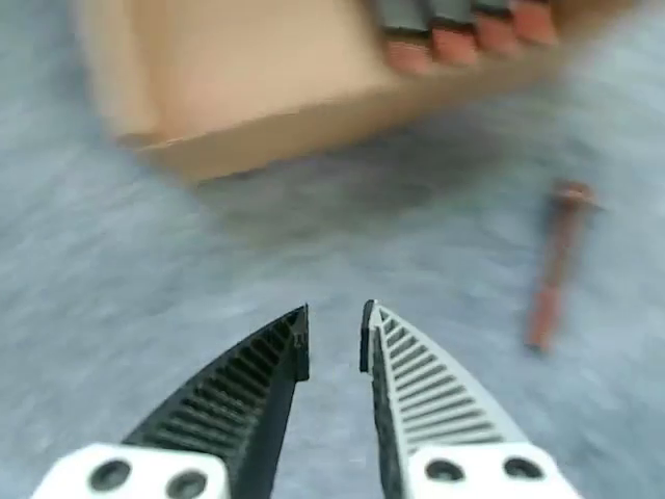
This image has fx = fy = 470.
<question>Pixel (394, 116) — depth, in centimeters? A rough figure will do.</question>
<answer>The camera is 19 cm from pixel (394, 116).</answer>
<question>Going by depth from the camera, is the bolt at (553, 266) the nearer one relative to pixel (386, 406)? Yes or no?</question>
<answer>no</answer>
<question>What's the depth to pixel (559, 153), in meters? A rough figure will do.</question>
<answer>0.21 m.</answer>
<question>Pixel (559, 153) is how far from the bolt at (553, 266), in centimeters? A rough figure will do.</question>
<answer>Just about 5 cm.</answer>
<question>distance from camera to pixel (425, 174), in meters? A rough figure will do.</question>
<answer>Roughly 0.21 m.</answer>
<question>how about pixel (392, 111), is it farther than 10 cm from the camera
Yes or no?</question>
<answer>yes</answer>
